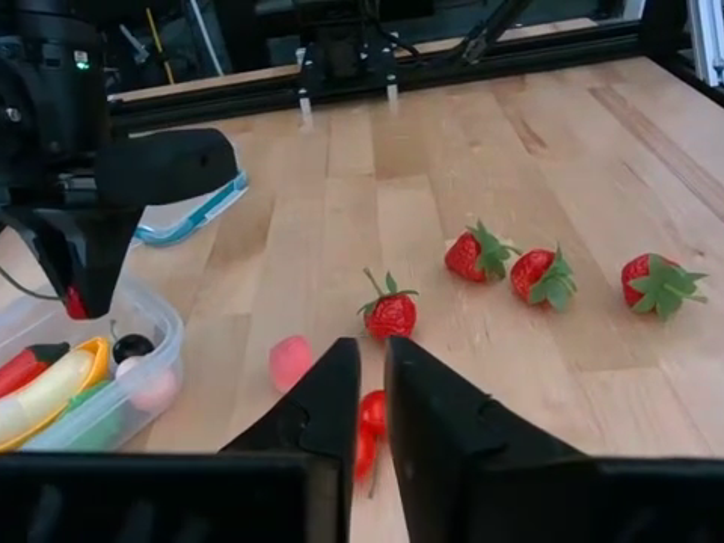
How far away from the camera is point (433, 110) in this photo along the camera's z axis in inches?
21.67

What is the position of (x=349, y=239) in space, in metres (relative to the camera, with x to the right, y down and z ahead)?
(-0.011, -0.026, 0.388)

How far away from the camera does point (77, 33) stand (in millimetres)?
220

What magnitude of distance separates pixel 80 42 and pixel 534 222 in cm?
31.3

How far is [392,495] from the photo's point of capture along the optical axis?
0.23 meters

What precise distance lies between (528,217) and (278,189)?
0.22m

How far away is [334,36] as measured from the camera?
580 millimetres

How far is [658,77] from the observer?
54.4 cm

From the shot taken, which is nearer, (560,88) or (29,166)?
(29,166)

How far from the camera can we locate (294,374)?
0.880 feet

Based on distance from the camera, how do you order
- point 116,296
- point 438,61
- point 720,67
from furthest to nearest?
point 438,61 → point 720,67 → point 116,296

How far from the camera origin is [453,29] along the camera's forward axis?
82.0cm

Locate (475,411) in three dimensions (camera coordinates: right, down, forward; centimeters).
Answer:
(1.6, 2.0, 7.2)

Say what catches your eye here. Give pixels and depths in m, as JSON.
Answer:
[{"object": "strawberries", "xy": [543, 275], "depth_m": 0.295}]

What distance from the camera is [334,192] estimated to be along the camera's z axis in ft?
1.47

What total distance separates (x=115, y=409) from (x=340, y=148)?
13.66 inches

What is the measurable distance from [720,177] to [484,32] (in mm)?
300

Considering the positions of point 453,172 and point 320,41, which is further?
point 320,41
